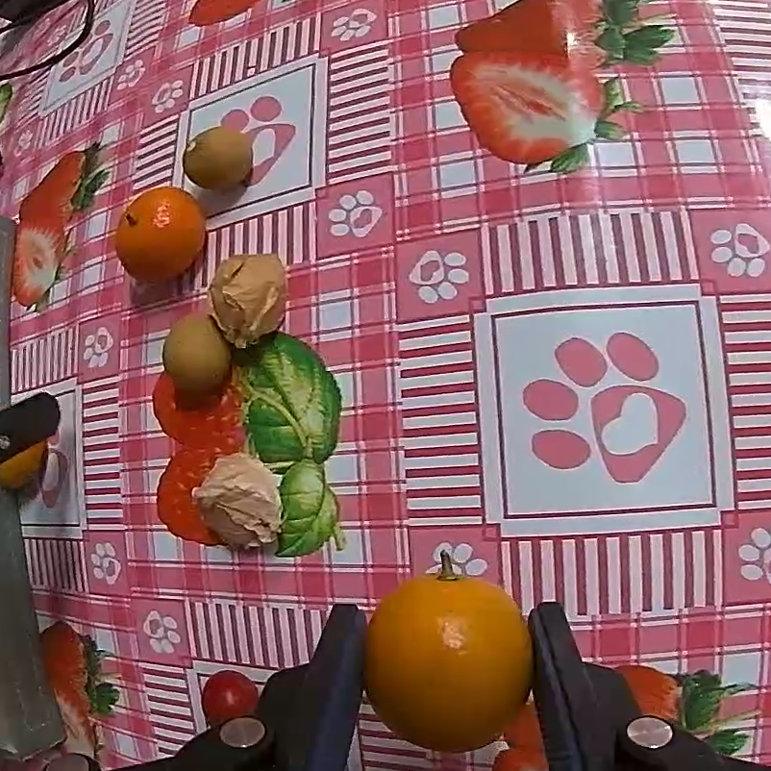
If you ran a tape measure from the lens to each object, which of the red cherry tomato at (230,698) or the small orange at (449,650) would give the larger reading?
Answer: the red cherry tomato
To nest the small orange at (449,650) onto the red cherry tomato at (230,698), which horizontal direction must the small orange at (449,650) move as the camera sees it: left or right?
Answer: left
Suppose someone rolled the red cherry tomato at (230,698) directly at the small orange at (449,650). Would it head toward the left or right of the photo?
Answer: right
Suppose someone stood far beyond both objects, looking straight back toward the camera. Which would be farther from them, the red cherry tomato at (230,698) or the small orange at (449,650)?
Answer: the small orange
